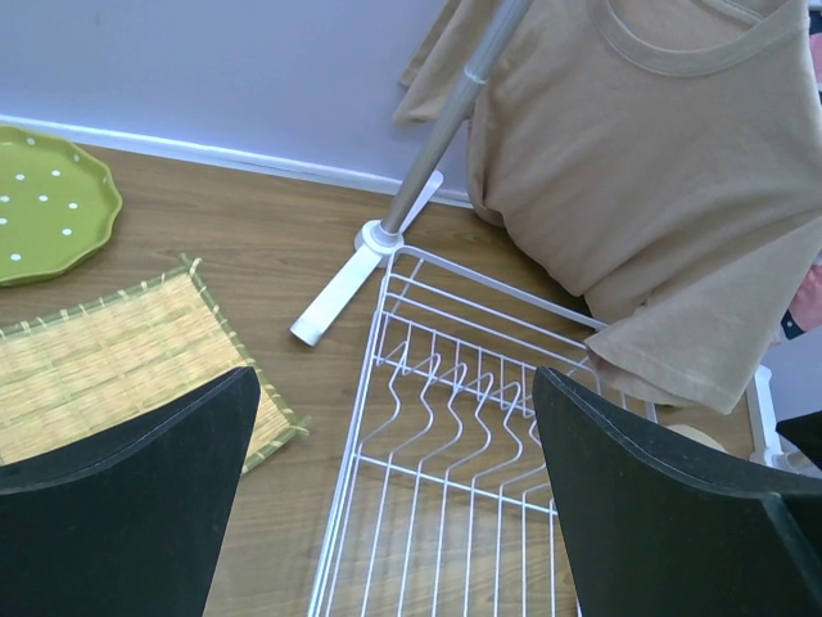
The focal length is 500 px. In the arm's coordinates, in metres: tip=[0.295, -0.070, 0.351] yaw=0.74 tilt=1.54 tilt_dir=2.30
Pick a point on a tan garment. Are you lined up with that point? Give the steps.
Tan garment: pixel (646, 148)
Where the gripper would land, going straight down: (242, 577)
Offset right in the image ≈ 0.255 m
Offset up in the image ≈ 0.324 m
Image right, in the arm's axes = (cos(yaw), sin(yaw)) = (cos(0.74), sin(0.74)) = (0.738, 0.674)
Image up, in the arm's axes = (-sin(yaw), cos(yaw)) = (-0.674, 0.738)
Move = offset right × image right + offset up × image up = 0.255 × (0.738, 0.674) + 0.324 × (-0.674, 0.738) = (-0.030, 0.411) m
New position = tip + move = (0.295, -0.070) + (-0.030, 0.411) = (0.265, 0.341) m
Distance to move = √((-0.030)² + 0.411²) = 0.412 m
Lined up (within 0.02 m)? 0.412 ≥ 0.02, so no
